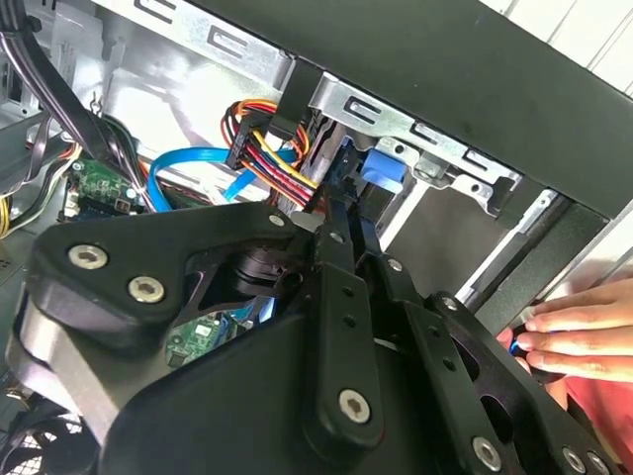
Operator: Of the two, the spot at pixel column 17, row 222 and the spot at pixel column 209, row 46, which is closest to the camera?
Options: the spot at pixel column 17, row 222 | the spot at pixel column 209, row 46
Robot: the spot at pixel column 209, row 46
Operator: Less than 32 millimetres from the camera: is that where the spot at pixel column 42, row 287 is?
Options: Yes | No
Robot: No
Operator: What's the camera's distance to the spot at pixel column 331, row 222?
Options: 125 millimetres | 235 millimetres | 35 millimetres | 66 millimetres
Robot: 125 millimetres
Operator: How far away does the spot at pixel column 167, row 138 sit from the point where this was shot?
Options: 306 millimetres | 615 millimetres | 1236 millimetres | 2486 millimetres
Robot: 306 millimetres
Operator: distance camera the spot at pixel column 354, row 307
Options: 176 millimetres | 20 millimetres | 42 millimetres | 86 millimetres
Robot: 86 millimetres
Operator: In this picture, how far from the camera is the spot at pixel column 100, row 380?
Options: 62 millimetres | 129 millimetres
Robot: 62 millimetres
